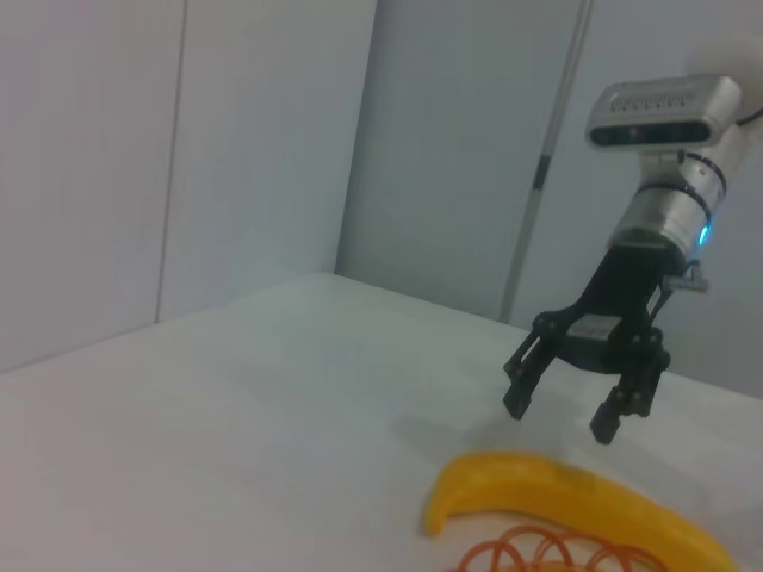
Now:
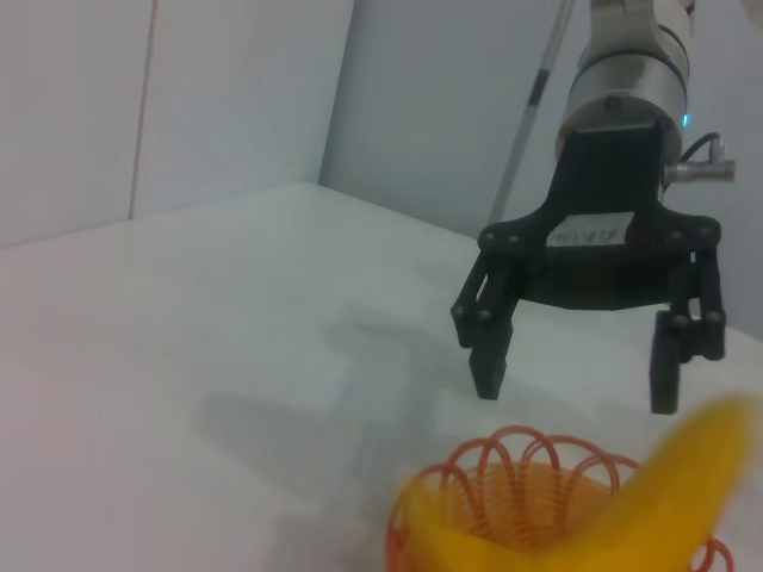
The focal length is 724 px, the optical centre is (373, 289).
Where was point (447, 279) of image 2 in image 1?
[464, 363]
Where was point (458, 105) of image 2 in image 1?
[466, 192]
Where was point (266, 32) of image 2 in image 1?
[280, 139]
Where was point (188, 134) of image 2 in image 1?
[210, 238]
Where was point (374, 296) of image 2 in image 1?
[393, 385]
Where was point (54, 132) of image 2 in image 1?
[85, 249]
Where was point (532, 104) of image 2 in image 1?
[536, 188]
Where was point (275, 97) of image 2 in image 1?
[291, 196]
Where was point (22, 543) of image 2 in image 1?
out of view
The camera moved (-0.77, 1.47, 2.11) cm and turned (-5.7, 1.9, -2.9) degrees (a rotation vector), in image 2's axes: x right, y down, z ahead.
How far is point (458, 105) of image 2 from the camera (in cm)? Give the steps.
In image 1: (466, 192)
Lens distortion: small
Without the rotation = (466, 192) rotated by (5.7, -1.9, 2.9) degrees = (450, 122)
Disparity in y = 122 - 105 = 17 px
Pixels from centre = 122 - 289 = -167 px
Depth = (focal length · move down - pixels from centre · move ahead) / disparity = (724 · 1.47 - (-167) · 2.11) / 17 = (1064.28 - (-352.37)) / 17 = 1416.65 / 17 = 83.3 cm
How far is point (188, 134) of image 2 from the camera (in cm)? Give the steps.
In image 1: (210, 238)
Lens distortion: small
Without the rotation = (210, 238) rotated by (5.7, -1.9, 2.9) degrees = (187, 155)
Disparity in y = 155 - 134 = 21 px
Pixels from centre = 155 - 289 = -134 px
Depth = (focal length · move down - pixels from centre · move ahead) / disparity = (724 · 1.47 - (-134) · 2.11) / 21 = (1064.28 - (-282.74)) / 21 = 1347.02 / 21 = 64.1 cm
